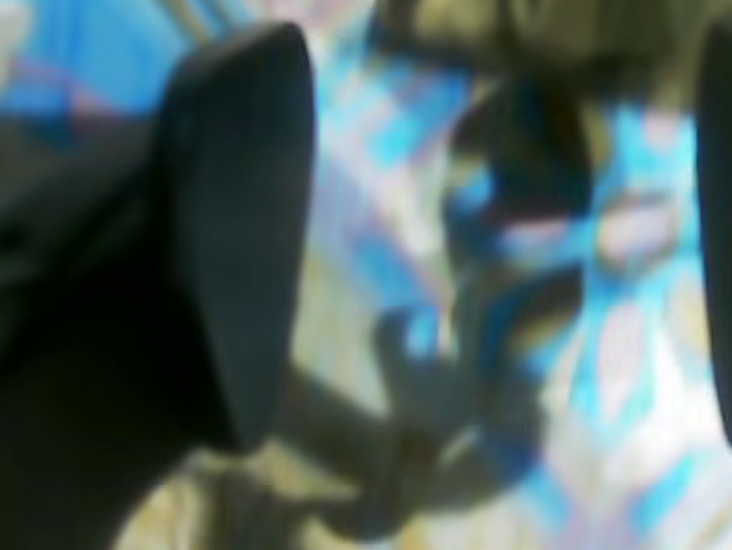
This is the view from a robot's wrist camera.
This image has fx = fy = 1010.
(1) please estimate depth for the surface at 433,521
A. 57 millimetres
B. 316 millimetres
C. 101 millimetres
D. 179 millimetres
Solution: D. 179 millimetres
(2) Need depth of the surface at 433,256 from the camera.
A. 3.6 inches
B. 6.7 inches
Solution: B. 6.7 inches
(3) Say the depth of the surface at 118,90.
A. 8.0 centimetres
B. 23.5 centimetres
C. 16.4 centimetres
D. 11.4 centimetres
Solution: C. 16.4 centimetres
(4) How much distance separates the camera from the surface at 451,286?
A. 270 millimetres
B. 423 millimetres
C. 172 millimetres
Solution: C. 172 millimetres
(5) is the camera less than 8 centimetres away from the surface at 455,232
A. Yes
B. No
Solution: B. No
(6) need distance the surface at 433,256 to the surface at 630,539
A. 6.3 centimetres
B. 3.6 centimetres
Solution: A. 6.3 centimetres
